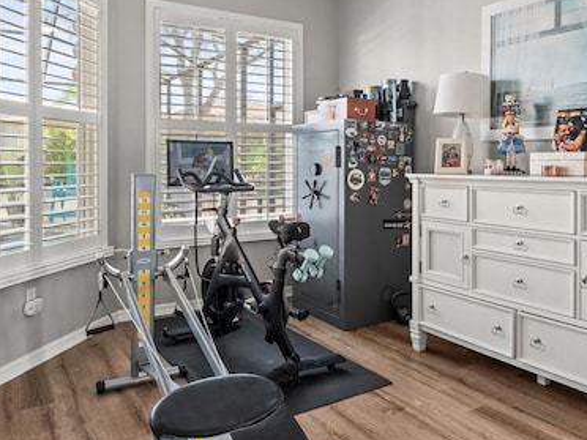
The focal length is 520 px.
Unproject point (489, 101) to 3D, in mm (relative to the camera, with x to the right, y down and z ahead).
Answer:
(1292, -781, 3321)

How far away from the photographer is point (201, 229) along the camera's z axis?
14.2 ft

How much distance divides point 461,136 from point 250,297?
1.81 meters

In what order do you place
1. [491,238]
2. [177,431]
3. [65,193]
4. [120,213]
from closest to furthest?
[177,431], [491,238], [65,193], [120,213]

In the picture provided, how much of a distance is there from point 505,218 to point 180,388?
1.84 metres

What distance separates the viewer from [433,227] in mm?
3178

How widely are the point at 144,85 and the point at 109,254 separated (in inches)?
53.2

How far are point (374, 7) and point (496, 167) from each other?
80.2 inches

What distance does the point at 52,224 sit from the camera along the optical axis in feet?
10.7

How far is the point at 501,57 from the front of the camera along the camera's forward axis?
3.25m

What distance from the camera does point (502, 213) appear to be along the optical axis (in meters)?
2.77

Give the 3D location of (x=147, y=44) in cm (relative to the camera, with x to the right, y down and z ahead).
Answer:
(-113, -136, 398)

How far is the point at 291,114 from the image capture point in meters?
4.66

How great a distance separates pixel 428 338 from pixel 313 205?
4.28ft

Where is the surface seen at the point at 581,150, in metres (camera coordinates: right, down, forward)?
(1.58, -0.38, 2.78)

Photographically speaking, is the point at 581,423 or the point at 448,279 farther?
the point at 448,279

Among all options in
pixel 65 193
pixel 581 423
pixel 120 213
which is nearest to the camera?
pixel 581 423

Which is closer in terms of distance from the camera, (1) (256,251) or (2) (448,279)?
(2) (448,279)

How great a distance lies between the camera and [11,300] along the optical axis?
9.91ft

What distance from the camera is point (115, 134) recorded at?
391 cm

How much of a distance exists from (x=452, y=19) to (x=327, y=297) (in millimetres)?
2239

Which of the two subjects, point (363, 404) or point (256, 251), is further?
point (256, 251)

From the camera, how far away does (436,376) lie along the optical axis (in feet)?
9.69
